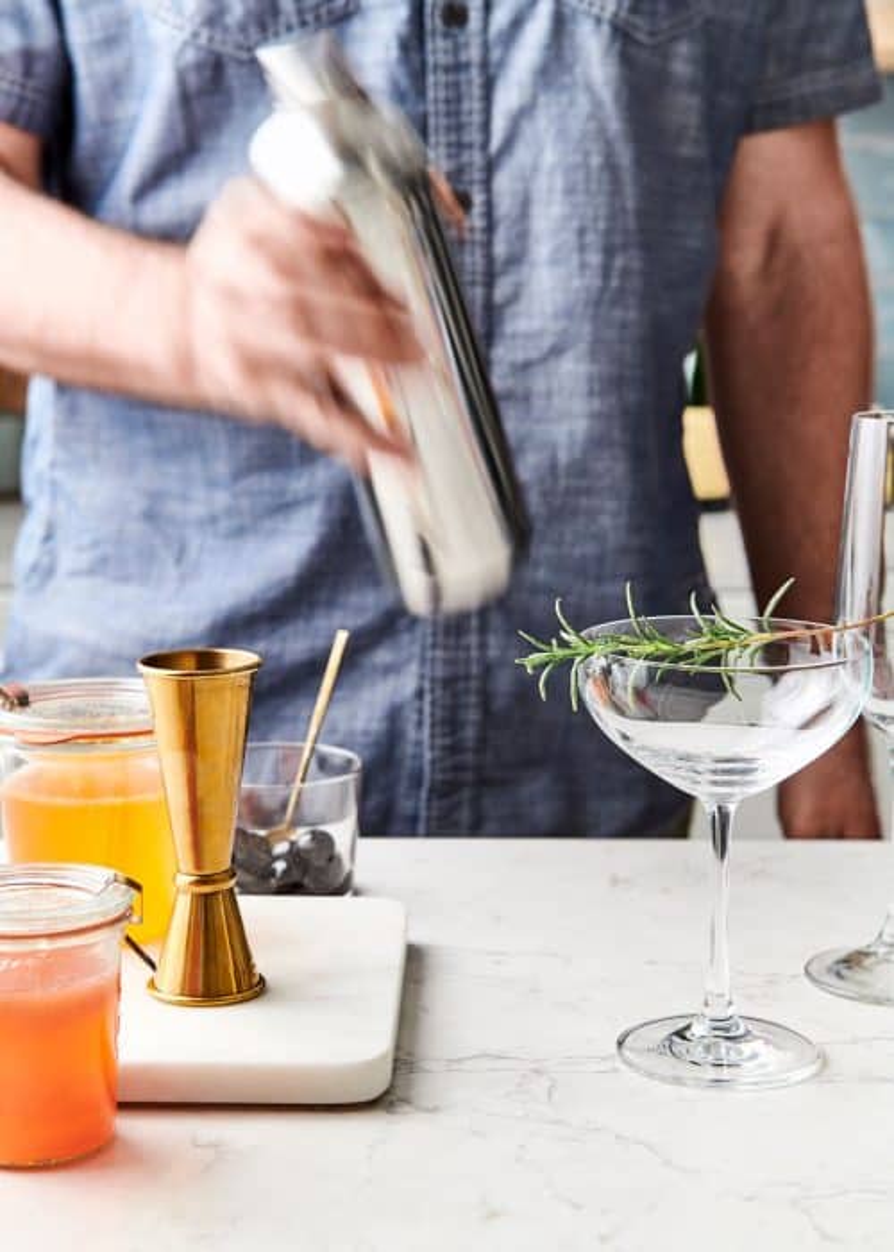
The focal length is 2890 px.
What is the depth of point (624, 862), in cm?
129.6
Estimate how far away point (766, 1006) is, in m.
1.103
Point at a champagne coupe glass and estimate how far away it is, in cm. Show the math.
Location: (723, 771)
Opposite edges: (712, 1086), (755, 621)
Span in pixels = sqrt((755 - 712)**2 + (1086 - 621)**2) = 467 px
Real span ~ 16.3 cm
Distance from the camera = focal length * real span / span in pixels = 2890 * 16.3 / 467 = 100.9 cm
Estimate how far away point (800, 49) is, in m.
1.627
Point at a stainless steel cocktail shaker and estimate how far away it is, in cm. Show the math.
Location: (433, 396)
Opposite edges: (315, 42), (481, 600)
Span in pixels = sqrt((481 - 315)**2 + (600 - 42)**2) = 582 px
Real span ~ 21.1 cm
Distance from the camera = focal length * real span / span in pixels = 2890 * 21.1 / 582 = 104.8 cm
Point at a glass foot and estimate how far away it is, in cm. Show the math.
Location: (719, 1054)
Opposite edges: (617, 1047), (821, 1059)
Span in pixels = sqrt((821 - 617)**2 + (1059 - 1047)**2) = 204 px
Real span ~ 7.3 cm
Distance from the camera = focal length * real span / span in pixels = 2890 * 7.3 / 204 = 103.4 cm
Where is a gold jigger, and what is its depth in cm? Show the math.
Location: (202, 820)
Opposite edges: (199, 648), (206, 1002)
Span in pixels = sqrt((206 - 199)**2 + (1002 - 648)**2) = 354 px
Real span ~ 13.0 cm
Distance from the camera = focal length * real span / span in pixels = 2890 * 13.0 / 354 = 106.1 cm
